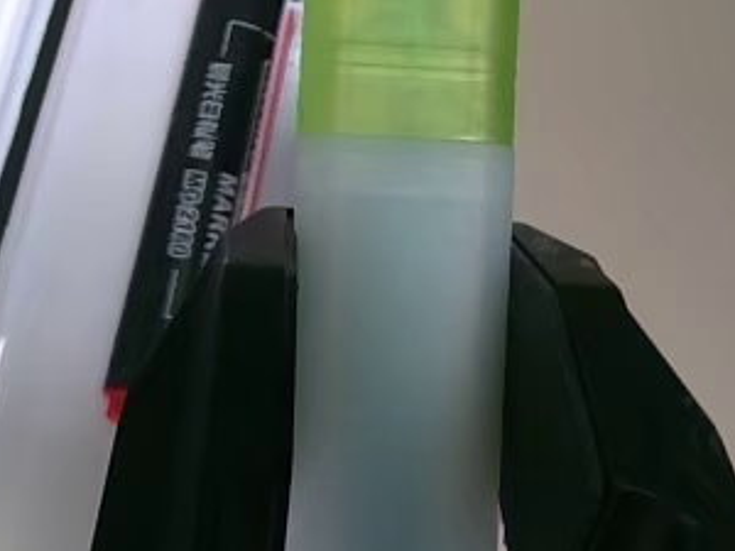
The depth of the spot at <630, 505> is 8 cm.
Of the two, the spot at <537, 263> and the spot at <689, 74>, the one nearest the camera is the spot at <537, 263>.
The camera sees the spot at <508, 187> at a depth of 11 cm.
